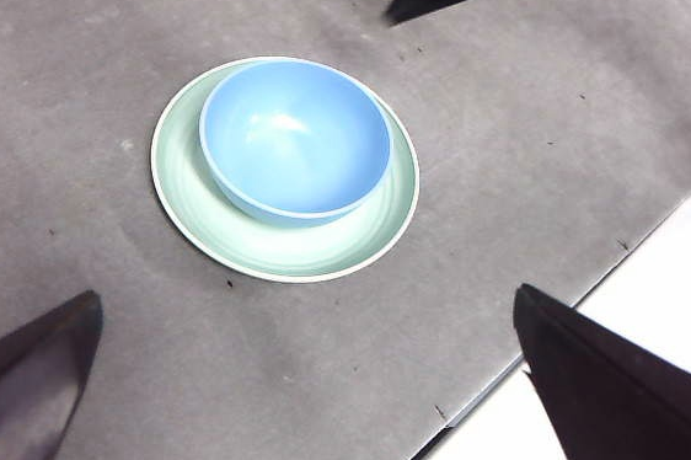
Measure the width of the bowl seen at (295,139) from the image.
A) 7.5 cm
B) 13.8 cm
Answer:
B)
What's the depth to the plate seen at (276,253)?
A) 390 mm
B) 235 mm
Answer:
A)
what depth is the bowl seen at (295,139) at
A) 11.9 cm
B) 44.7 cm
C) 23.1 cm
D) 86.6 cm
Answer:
B)
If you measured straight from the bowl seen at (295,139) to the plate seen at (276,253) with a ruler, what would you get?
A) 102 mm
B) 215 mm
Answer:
A)
